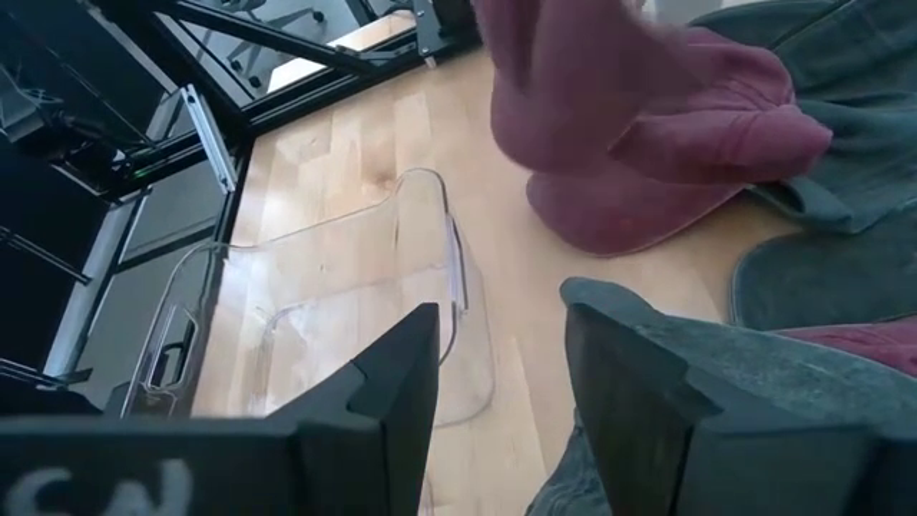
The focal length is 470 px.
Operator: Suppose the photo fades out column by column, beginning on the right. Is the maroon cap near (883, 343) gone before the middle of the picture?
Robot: yes
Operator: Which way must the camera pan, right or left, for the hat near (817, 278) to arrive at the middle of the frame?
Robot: right
